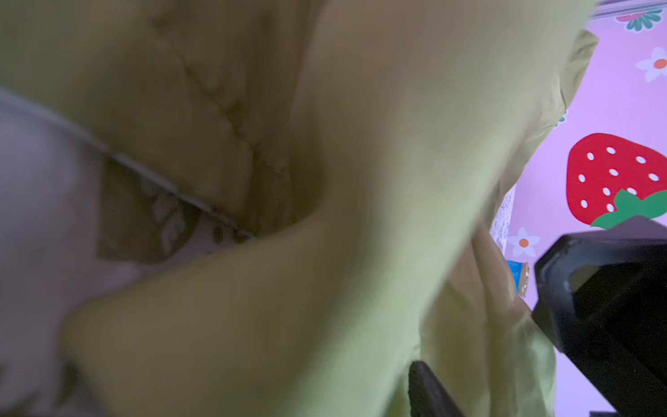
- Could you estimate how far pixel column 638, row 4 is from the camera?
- 0.591 m
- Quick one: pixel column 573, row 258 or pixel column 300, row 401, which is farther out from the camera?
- pixel column 573, row 258
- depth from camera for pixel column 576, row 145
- 0.641 m
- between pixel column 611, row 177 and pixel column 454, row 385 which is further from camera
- pixel column 611, row 177
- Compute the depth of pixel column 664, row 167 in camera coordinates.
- 0.558 m
